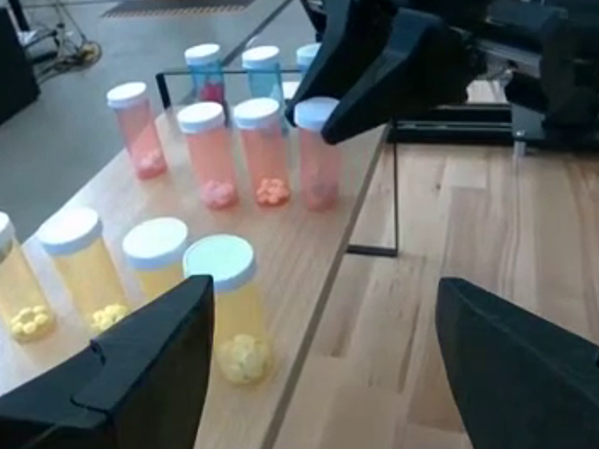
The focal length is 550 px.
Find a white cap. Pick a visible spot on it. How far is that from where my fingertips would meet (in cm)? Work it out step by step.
Where the fingertips would meet: at (336, 304), depth ≈ 11.0 cm
White cap: at (219, 256), depth ≈ 20.5 cm
Ahead = object depth − fingertip depth = 20.5 − 11.0 = 9.5 cm
Right of the fingertips ≈ -3.4 cm
Down from the fingertips ≈ -0.1 cm
Total distance = √(ahead² + right² + down²) = √(9.5² + (-3.4)² + (-0.1)²) = 10.1 cm
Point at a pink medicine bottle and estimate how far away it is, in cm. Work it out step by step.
Location: (200, 116)
Opposite edges: (196, 102), (227, 207)
Span in pixels = √((227 − 196)² + (207 − 102)²) = 109 px
True span ≈ 6.6 cm
Distance from the camera = focal length × true span ÷ span in pixels = 550 × 6.6 ÷ 109 = 33.3 cm
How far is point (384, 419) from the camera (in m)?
0.370
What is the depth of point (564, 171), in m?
0.575
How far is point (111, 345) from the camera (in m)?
0.074
